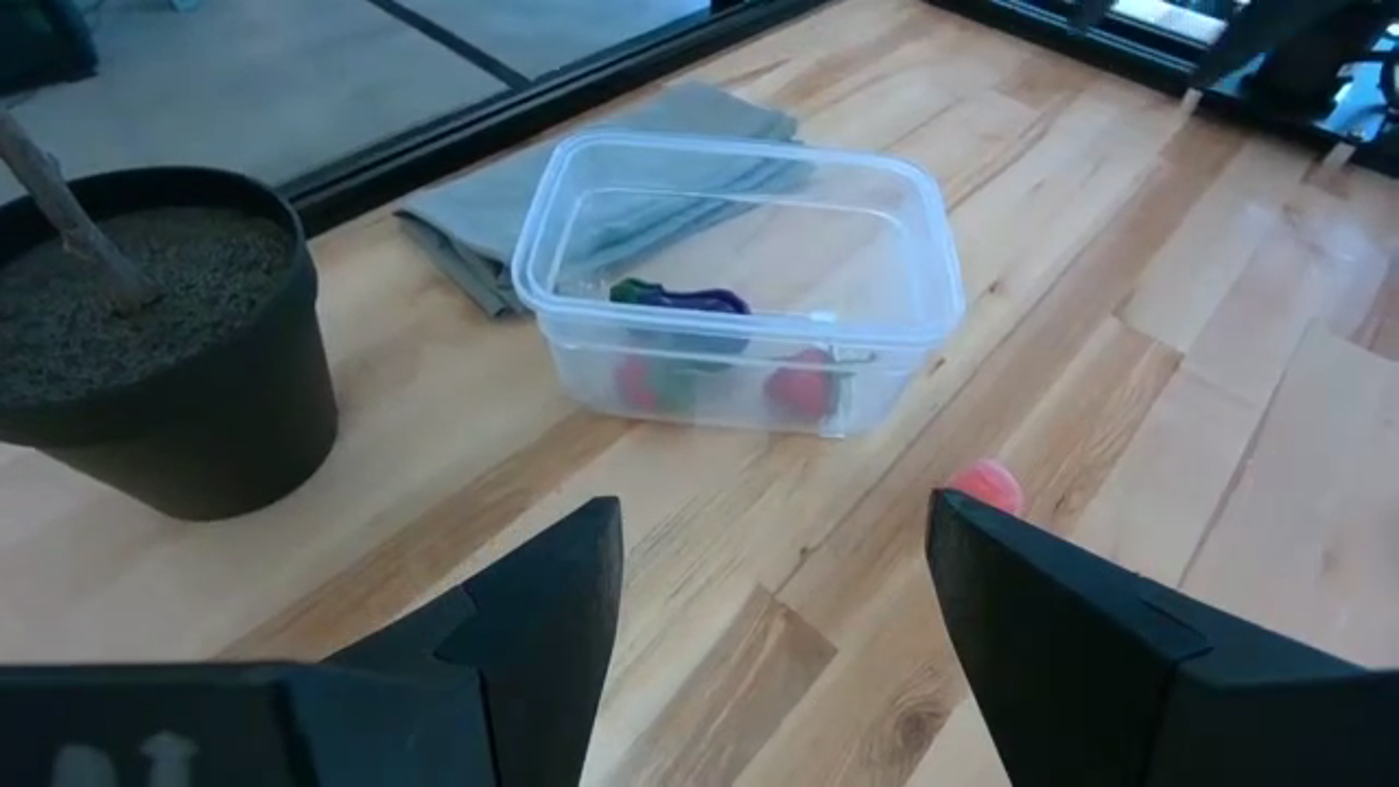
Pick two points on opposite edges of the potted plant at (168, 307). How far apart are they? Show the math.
Physical size ≈ 13.5 cm
Edge pixels: (168, 167), (168, 512)
Apparent size = 512 − 167 = 345 px
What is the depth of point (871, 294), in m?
0.398
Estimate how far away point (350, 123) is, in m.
2.064
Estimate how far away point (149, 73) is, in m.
2.183
